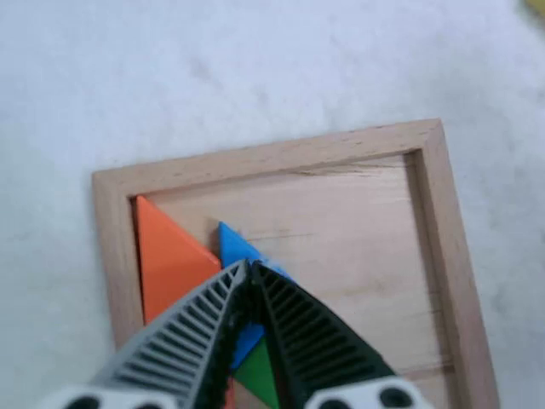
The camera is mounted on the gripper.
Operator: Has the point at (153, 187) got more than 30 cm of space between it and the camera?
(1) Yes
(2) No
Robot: 2
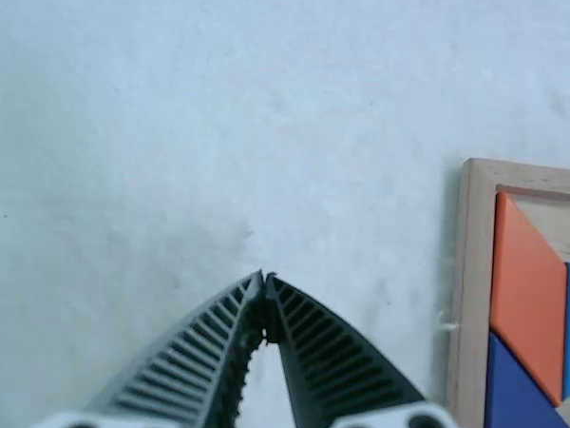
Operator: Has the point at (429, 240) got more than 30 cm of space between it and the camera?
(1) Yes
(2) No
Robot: 2
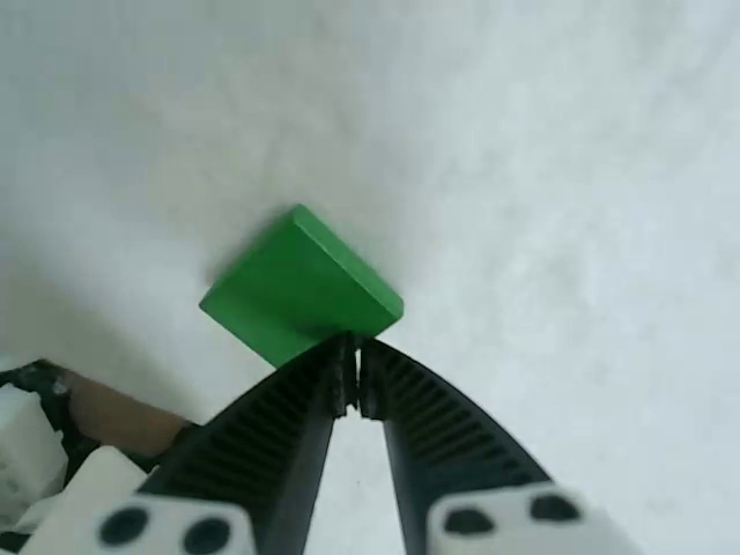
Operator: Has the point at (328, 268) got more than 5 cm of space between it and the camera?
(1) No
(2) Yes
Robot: 2
